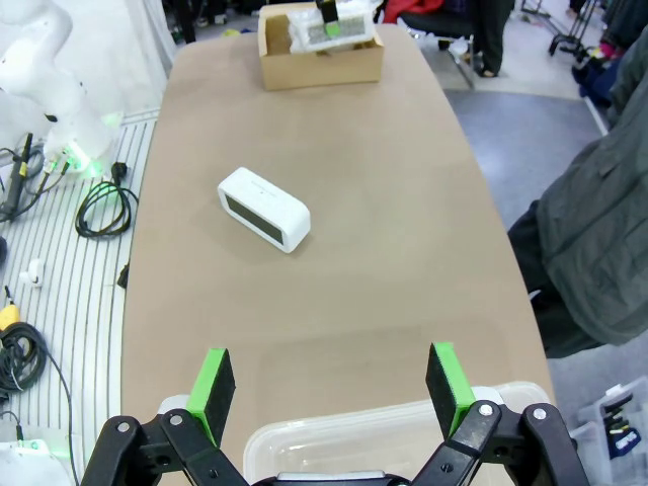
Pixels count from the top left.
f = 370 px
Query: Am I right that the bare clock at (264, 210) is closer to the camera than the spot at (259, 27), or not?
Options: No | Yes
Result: Yes
